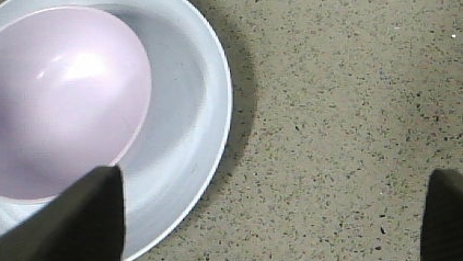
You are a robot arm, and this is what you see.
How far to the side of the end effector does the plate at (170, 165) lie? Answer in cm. 7.2 centimeters to the left.
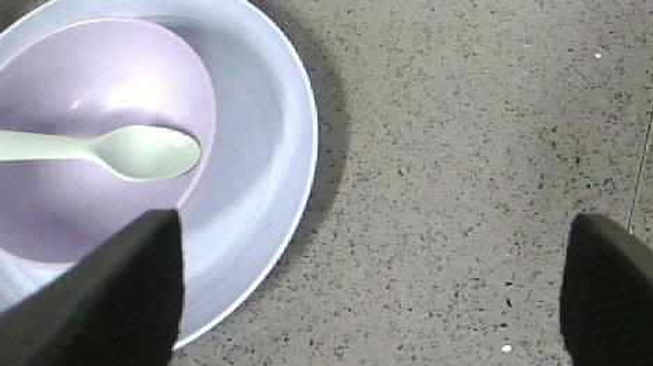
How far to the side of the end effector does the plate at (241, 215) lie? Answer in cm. 7.2 centimeters to the left.
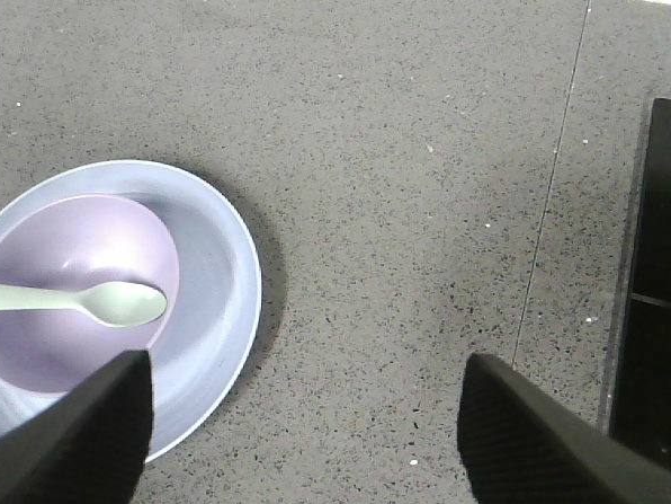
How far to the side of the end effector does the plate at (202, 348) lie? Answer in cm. 7.1 centimeters to the left.
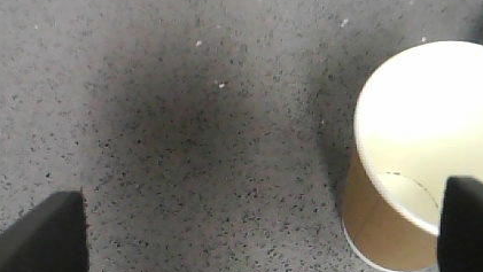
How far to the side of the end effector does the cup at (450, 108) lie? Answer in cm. 9.4 centimeters to the right.
